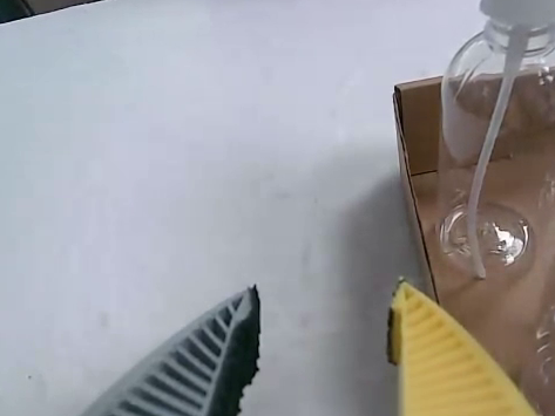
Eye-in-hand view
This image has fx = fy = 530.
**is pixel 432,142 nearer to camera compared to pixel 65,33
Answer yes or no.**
yes

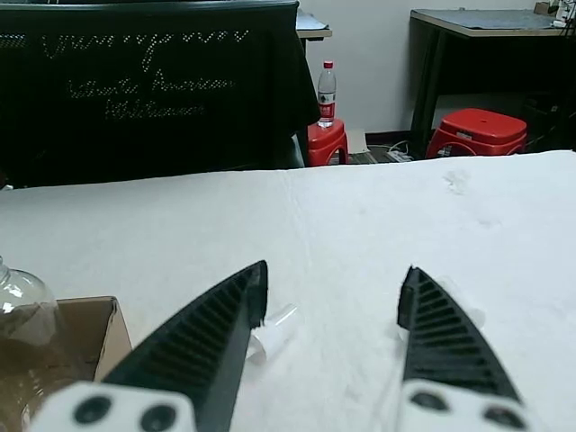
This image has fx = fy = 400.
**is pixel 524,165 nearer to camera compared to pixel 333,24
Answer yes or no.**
yes

